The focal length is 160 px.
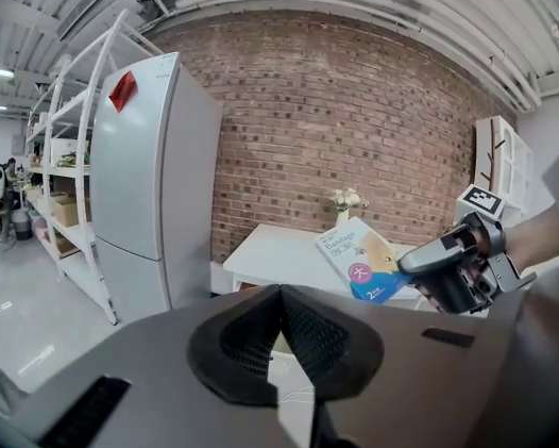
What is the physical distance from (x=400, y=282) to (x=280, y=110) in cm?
115.2

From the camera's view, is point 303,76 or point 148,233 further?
point 303,76

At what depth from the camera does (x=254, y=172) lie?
106.1 centimetres

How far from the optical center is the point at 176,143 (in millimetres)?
576

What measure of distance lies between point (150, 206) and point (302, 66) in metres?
1.286

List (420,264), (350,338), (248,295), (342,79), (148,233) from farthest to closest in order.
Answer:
(342,79)
(148,233)
(420,264)
(248,295)
(350,338)

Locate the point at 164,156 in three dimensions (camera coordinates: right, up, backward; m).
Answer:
(-0.460, 0.257, -0.525)

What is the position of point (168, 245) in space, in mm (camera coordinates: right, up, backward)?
(-514, -107, -664)

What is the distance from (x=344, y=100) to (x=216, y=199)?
1170mm

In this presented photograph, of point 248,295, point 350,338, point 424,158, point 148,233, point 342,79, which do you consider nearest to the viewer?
point 350,338

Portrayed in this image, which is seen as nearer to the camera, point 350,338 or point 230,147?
point 350,338

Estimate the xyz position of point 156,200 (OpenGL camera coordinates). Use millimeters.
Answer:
(-481, 83, -537)

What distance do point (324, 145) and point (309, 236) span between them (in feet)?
2.041

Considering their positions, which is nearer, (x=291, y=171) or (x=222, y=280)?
(x=291, y=171)

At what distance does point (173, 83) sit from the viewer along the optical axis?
0.419 metres

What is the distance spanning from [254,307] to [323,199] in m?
1.055

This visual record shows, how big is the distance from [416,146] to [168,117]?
154.1cm

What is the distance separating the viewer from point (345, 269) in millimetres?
196

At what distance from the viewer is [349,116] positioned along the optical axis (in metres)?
0.906

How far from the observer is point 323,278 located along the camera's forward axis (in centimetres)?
60.2

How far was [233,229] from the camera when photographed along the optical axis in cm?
118.2

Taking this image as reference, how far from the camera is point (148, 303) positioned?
675 millimetres

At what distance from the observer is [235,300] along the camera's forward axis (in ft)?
0.289
